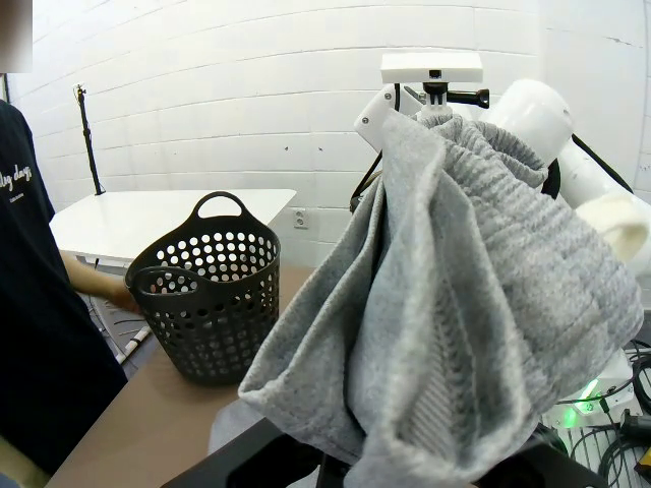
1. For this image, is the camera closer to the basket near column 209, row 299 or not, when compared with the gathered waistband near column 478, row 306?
no
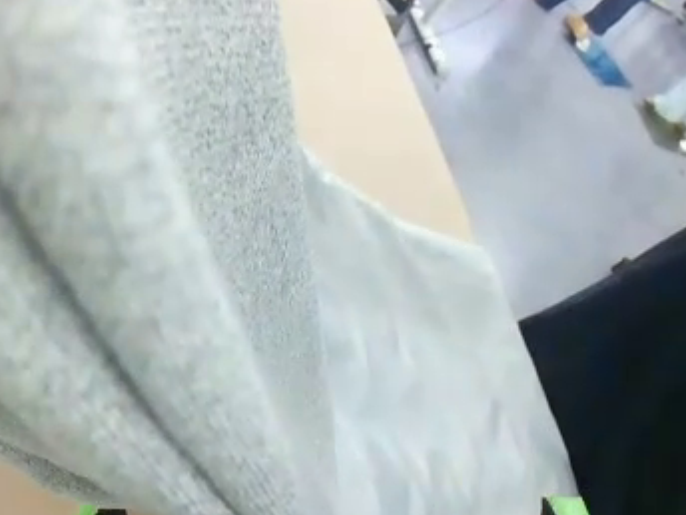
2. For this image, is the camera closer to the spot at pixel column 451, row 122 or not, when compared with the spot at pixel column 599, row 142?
yes
